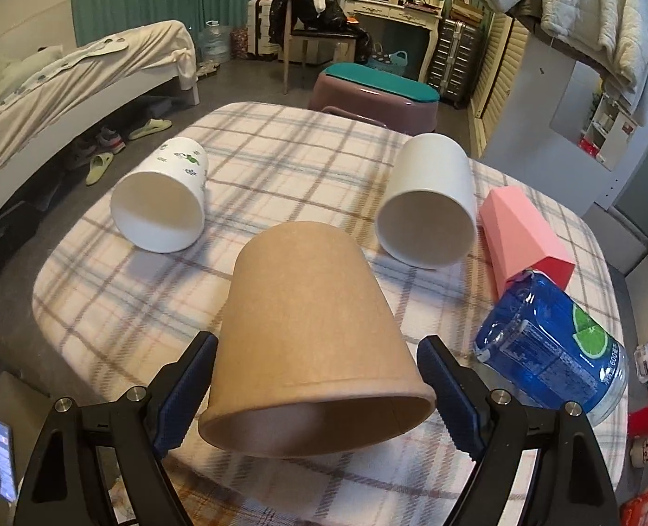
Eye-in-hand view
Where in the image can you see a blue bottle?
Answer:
<556, 355>
